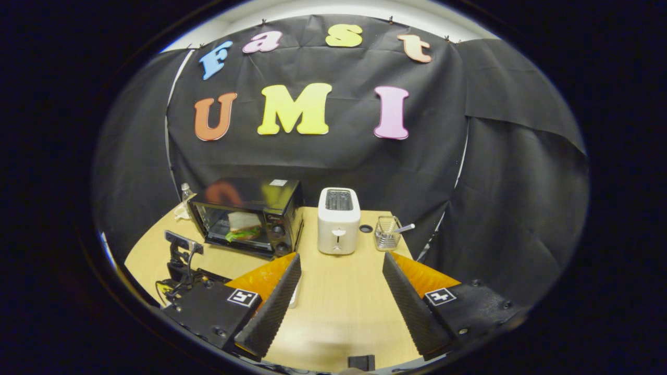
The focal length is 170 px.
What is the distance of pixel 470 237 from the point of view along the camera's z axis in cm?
56.4

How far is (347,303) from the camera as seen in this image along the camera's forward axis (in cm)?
30.7

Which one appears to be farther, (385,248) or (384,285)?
(385,248)

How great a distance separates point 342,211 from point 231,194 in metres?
0.329

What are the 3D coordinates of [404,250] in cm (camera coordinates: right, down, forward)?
(22.1, 21.4, 47.5)

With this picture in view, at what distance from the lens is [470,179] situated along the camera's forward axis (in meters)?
0.604

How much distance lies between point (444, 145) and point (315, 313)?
0.897 m

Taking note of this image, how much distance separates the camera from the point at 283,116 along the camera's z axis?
27.14 inches

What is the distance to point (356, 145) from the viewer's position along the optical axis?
0.716 metres

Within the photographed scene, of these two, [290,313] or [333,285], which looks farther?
[333,285]

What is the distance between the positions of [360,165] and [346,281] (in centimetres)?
55.5

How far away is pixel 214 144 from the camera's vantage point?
2.317 feet

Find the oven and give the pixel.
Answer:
(247, 216)

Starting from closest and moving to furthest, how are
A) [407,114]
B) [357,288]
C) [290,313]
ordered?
[290,313] < [357,288] < [407,114]

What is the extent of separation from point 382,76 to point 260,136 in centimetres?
67.7

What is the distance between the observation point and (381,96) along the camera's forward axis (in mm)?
611

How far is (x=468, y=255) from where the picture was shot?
54.9 cm

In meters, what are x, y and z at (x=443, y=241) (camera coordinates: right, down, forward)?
(0.612, 0.320, 0.763)
